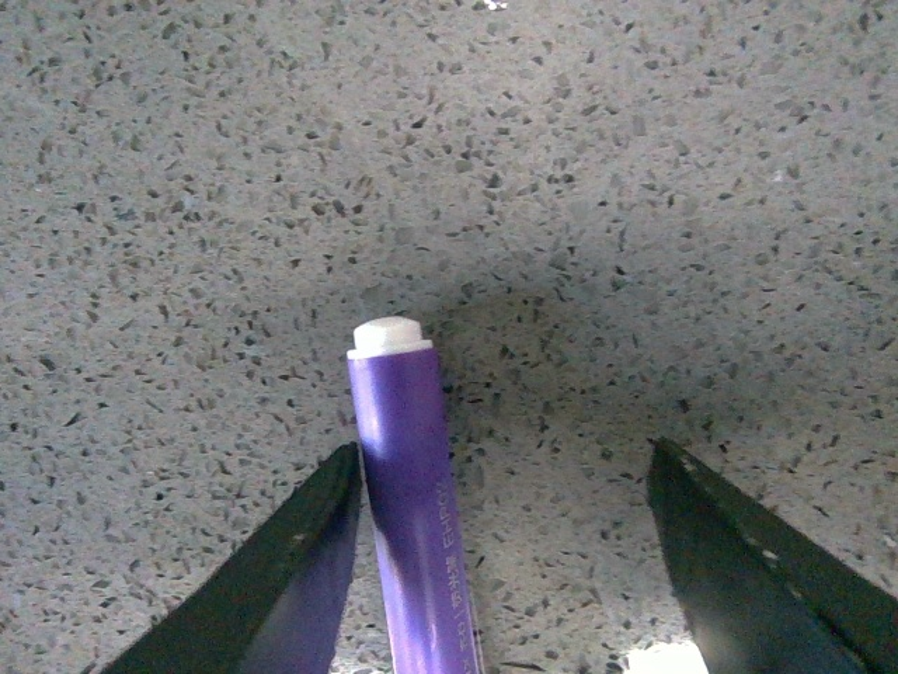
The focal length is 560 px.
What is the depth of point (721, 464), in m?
0.107
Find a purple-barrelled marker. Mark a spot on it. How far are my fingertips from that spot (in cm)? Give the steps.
Where the fingertips would meet: pixel (497, 463), depth: about 10.2 cm
Purple-barrelled marker: pixel (394, 365), depth: about 9.6 cm
Forward = object depth - fingertip depth = 9.6 - 10.2 = -0.6 cm
Right of the fingertips: about -1.8 cm
Down from the fingertips: about -1.8 cm
Distance = sqrt(forward^2 + right^2 + down^2) = sqrt((-0.6)^2 + (-1.8)^2 + (-1.8)^2) = 2.6 cm
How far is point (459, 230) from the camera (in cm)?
10.6
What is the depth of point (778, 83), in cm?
10.3
